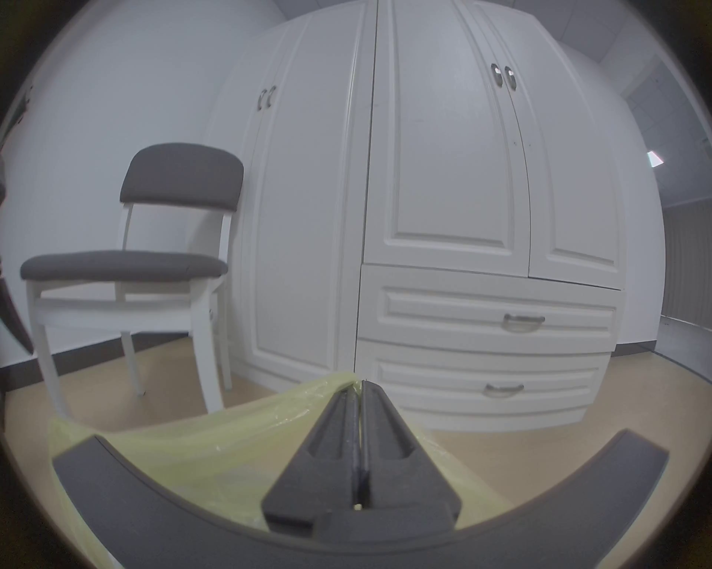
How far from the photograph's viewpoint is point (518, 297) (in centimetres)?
35.5

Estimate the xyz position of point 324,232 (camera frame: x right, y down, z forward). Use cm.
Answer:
(-8.0, -13.4, 47.5)

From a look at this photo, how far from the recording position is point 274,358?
555 millimetres

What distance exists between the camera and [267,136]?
50.2 cm

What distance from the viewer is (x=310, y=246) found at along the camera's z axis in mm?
489

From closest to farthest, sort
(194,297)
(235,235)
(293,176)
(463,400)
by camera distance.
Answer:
(194,297) < (463,400) < (293,176) < (235,235)

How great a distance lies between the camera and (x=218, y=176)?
44.9cm

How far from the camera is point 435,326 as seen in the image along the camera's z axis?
1.367 ft

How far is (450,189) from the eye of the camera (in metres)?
0.387

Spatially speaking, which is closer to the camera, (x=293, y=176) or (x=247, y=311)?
(x=293, y=176)

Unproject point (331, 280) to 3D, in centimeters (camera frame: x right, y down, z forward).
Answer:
(-6.1, -1.2, 48.0)

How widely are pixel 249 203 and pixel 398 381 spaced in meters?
0.682

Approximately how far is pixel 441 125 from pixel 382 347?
0.579 metres

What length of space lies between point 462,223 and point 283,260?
0.467 meters

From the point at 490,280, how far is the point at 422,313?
0.173 metres

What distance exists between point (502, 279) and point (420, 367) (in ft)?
0.926

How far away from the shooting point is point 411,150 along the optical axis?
39.9cm

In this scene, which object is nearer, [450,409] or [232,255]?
[450,409]

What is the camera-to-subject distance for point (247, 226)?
0.543m

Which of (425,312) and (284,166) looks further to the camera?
(284,166)

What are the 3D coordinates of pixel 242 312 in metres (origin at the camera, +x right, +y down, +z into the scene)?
(-0.377, 0.089, 0.578)

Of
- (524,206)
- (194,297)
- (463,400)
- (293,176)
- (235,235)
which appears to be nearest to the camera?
(194,297)

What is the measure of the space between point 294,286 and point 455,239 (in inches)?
16.58
